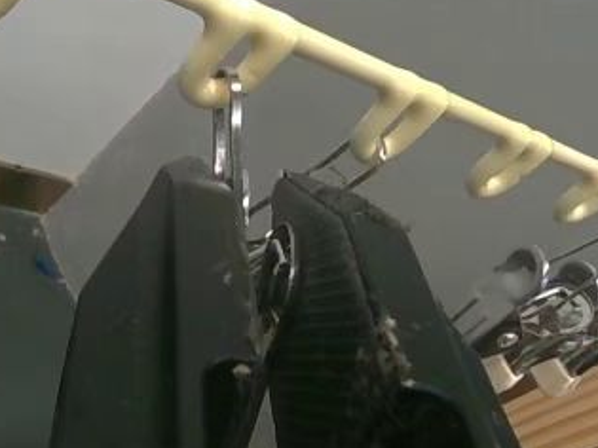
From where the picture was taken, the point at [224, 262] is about 7.4 centimetres away.
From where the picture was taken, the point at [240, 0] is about 11.7 centimetres away.
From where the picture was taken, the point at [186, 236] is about 7.5 centimetres away.
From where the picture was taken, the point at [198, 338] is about 6.5 centimetres away.
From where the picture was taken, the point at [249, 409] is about 6.8 centimetres away.
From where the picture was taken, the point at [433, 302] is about 7.7 centimetres away.
